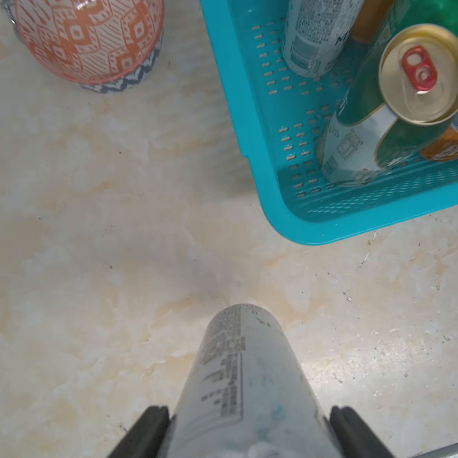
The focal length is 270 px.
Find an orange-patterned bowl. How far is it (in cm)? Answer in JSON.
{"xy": [94, 41], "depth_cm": 19.6}
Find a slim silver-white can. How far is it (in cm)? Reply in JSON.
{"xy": [320, 21], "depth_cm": 20.8}
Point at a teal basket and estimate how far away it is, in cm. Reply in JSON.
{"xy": [282, 106], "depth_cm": 27.1}
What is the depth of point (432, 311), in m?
0.272
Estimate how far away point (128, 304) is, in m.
0.267
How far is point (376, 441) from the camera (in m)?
0.072
